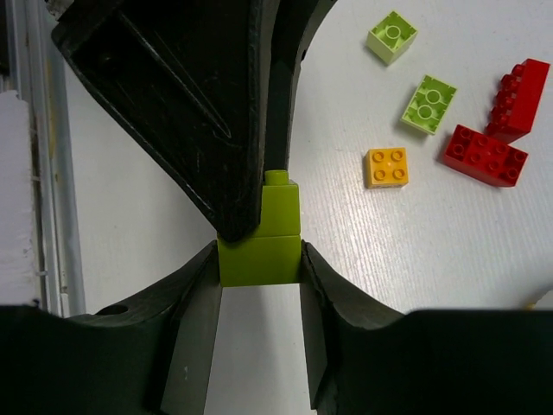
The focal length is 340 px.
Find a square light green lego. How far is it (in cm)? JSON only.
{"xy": [392, 36], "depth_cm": 31.5}
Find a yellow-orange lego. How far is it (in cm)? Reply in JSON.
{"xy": [386, 163], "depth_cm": 29.1}
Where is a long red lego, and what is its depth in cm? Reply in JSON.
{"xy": [517, 99], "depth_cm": 27.9}
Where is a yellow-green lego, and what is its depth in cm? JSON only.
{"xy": [265, 258], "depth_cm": 13.0}
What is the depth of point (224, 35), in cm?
10.6
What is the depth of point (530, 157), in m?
0.302
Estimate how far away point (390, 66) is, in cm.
32.3
